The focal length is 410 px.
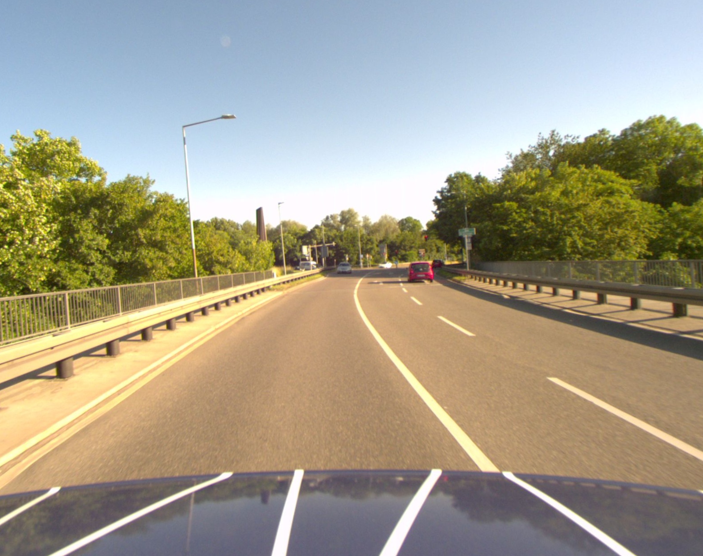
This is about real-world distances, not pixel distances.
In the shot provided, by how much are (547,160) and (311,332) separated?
53.9m

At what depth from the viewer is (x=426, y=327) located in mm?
9797

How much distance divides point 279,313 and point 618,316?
30.2 ft

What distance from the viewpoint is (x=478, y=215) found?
138 ft

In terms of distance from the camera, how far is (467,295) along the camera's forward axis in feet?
56.4

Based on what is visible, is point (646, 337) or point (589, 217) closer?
point (646, 337)

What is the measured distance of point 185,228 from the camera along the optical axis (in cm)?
2068

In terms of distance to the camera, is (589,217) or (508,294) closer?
(508,294)

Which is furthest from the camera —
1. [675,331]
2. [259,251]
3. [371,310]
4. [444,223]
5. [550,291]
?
[444,223]

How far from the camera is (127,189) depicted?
17139 millimetres

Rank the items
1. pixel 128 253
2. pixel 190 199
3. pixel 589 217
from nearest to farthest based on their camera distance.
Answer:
pixel 128 253 < pixel 190 199 < pixel 589 217

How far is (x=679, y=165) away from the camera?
156 ft

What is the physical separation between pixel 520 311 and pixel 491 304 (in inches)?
67.5

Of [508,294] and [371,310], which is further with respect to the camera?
[508,294]

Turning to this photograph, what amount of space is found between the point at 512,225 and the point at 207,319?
3220cm

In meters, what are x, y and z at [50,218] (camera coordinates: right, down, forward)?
(-12.99, -2.54, 15.78)

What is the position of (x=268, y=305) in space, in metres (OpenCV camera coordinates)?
(-3.42, 1.10, 15.80)

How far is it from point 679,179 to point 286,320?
53.6 meters

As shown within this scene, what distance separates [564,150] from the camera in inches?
2104

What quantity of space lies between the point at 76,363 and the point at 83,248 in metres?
13.3

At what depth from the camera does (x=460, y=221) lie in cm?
4879

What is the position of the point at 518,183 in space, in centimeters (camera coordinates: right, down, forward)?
(1532, -893, 4061)

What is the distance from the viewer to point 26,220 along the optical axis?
15.3 m
